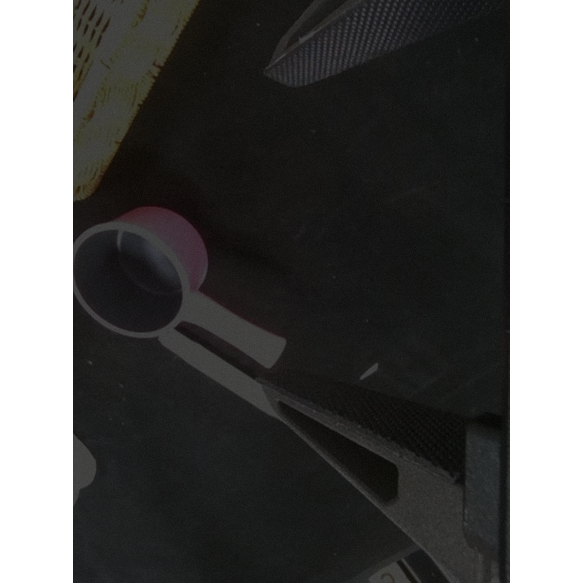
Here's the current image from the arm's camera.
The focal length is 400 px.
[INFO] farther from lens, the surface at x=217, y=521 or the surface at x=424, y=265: the surface at x=217, y=521
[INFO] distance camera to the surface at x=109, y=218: 31.2 centimetres
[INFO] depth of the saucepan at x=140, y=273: 33.2 centimetres
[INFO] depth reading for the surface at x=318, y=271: 30.5 centimetres
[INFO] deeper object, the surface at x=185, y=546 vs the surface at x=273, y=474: the surface at x=185, y=546
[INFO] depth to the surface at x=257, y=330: 27.6 centimetres
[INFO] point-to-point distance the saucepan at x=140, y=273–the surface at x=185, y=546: 36.9 centimetres
